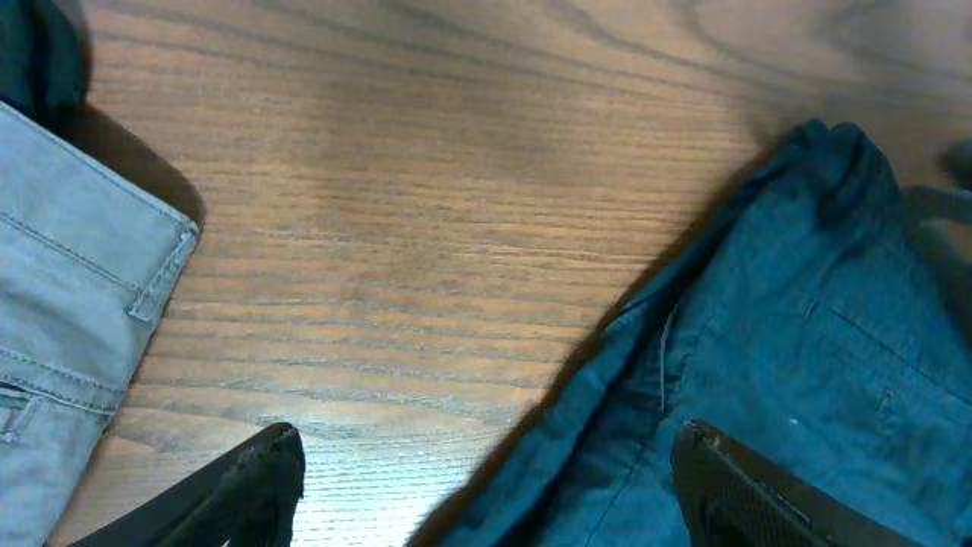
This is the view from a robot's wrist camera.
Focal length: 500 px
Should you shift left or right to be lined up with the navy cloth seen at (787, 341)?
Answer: right
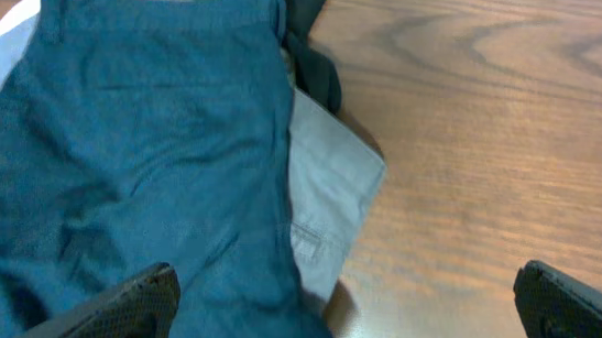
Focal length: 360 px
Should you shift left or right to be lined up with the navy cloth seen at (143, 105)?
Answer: left
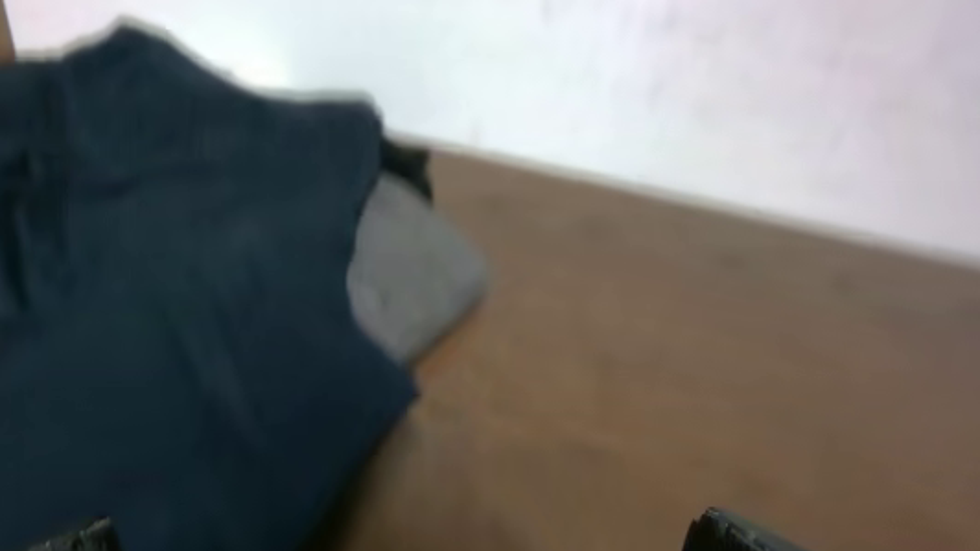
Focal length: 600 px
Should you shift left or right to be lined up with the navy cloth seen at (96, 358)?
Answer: left
